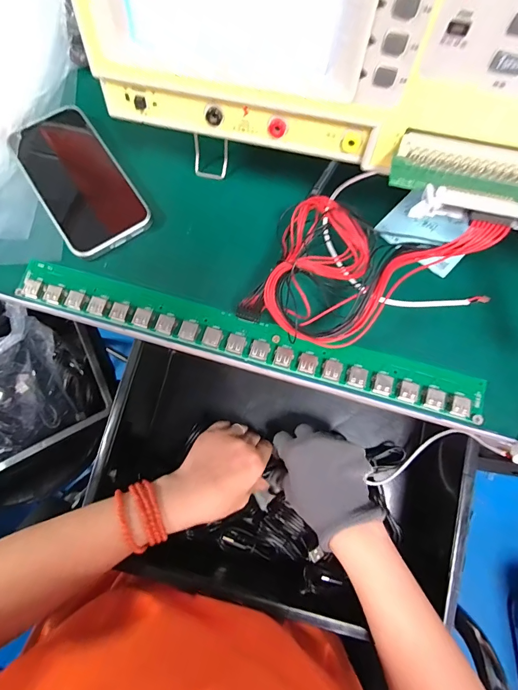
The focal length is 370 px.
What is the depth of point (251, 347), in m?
0.298
